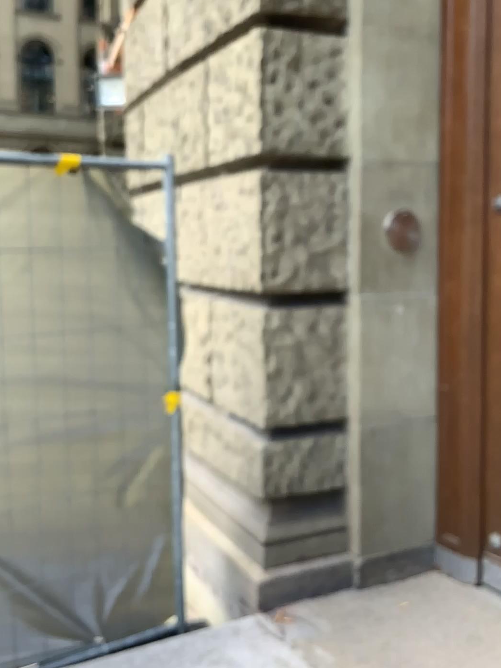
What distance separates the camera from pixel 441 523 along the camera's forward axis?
3.19 metres

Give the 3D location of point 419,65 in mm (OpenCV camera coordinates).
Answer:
(657, -1041, 2973)

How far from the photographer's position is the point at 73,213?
9.23 feet

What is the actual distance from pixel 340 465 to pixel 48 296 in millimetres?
1292

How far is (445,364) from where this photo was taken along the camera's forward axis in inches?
123

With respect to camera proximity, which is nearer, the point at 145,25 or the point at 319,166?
the point at 319,166

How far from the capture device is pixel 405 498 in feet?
10.4

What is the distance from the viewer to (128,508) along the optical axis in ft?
10.5

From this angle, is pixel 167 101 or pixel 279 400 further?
pixel 167 101

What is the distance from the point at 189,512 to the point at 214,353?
0.68 m

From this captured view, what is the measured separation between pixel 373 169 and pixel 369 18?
572mm

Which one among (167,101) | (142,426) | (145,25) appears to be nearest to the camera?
(142,426)

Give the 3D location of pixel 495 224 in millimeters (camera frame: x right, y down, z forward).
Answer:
(910, -408, 2870)

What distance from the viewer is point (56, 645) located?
298cm

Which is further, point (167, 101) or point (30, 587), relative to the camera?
point (167, 101)

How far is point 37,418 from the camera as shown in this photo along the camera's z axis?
9.86 ft

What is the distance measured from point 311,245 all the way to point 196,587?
1.42m

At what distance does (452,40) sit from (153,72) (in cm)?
167

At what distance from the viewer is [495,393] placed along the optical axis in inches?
115

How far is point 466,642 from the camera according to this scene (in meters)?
2.65

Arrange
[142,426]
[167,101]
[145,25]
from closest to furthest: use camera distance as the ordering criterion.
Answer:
[142,426], [167,101], [145,25]

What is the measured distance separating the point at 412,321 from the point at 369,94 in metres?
0.90

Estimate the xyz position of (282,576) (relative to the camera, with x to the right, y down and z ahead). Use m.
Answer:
(0.12, 0.92, 3.01)
